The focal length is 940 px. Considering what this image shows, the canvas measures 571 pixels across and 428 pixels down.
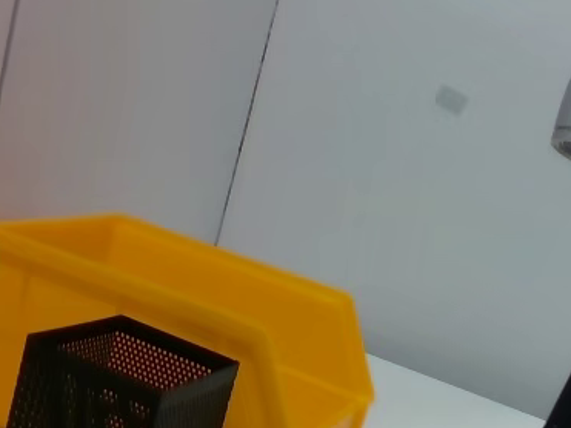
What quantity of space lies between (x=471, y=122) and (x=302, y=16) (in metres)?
0.205

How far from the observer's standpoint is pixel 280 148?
3.253ft

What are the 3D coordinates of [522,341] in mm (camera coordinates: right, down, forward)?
(239, 128, 933)

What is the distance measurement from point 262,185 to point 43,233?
0.439m

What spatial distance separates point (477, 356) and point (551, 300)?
9.4 cm

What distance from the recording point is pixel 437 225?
0.950 meters

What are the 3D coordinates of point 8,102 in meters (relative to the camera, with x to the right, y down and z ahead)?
(-0.176, -0.071, 0.613)

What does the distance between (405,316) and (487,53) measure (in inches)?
10.94

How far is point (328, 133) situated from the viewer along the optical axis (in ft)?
3.201

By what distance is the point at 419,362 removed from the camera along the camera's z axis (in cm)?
96.3

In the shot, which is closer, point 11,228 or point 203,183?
point 11,228

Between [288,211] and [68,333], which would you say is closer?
[68,333]

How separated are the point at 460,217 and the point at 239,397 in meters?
0.504

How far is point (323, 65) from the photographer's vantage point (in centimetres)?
97.0

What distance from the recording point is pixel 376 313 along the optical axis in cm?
97.5

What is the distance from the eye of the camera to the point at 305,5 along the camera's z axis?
970mm

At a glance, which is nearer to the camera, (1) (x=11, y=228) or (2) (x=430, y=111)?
(1) (x=11, y=228)

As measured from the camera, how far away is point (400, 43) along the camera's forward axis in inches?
37.26

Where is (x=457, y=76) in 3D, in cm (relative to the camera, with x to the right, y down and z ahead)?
(17.1, -13.7, 93.3)

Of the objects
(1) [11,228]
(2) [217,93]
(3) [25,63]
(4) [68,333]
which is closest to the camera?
(4) [68,333]

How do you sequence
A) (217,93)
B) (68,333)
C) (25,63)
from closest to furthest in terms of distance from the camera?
(68,333) < (25,63) < (217,93)

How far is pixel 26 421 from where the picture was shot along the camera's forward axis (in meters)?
0.412

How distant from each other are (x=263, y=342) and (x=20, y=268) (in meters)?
0.152
